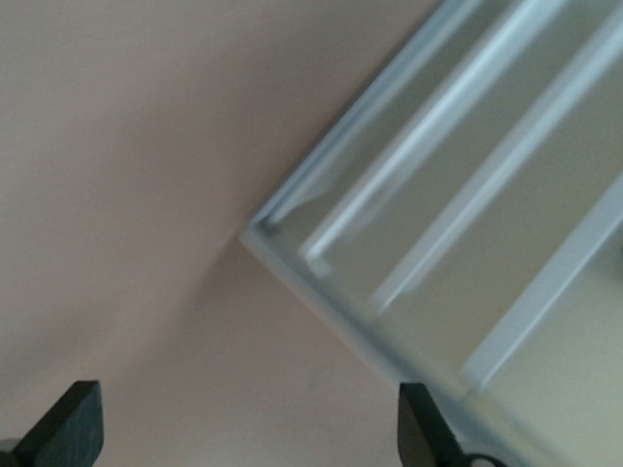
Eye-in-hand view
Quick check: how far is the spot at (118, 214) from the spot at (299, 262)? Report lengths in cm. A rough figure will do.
13 cm
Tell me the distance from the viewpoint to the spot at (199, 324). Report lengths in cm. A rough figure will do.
38 cm
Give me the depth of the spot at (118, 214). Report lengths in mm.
329 mm
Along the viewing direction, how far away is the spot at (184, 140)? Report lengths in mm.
333 mm
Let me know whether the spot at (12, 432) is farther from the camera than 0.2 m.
yes
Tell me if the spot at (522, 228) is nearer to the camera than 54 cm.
yes
